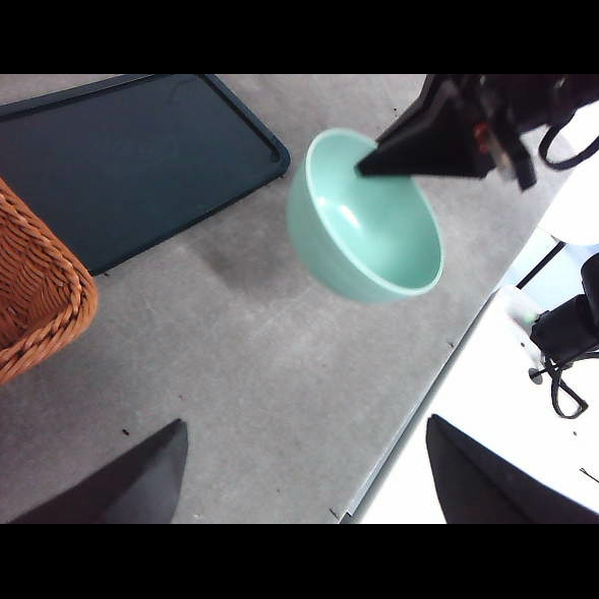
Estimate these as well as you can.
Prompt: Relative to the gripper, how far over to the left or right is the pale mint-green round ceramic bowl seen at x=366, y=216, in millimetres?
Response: Taken left-right from the claw, the pale mint-green round ceramic bowl seen at x=366, y=216 is located 45 millimetres right.

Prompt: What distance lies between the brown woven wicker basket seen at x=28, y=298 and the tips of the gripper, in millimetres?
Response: Right now, the brown woven wicker basket seen at x=28, y=298 is 250 millimetres from the gripper tips.

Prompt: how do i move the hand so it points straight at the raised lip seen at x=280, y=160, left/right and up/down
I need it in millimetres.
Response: Lining the jaws up with the raised lip seen at x=280, y=160 requires a translation of 31 millimetres left and 57 millimetres up.

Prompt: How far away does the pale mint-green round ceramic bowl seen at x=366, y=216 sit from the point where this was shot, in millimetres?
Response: The pale mint-green round ceramic bowl seen at x=366, y=216 is at a depth of 367 millimetres.

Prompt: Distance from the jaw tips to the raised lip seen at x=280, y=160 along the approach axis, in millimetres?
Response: Moving straight along its axis, the tool tip reaches the level of the raised lip seen at x=280, y=160 after 408 millimetres.

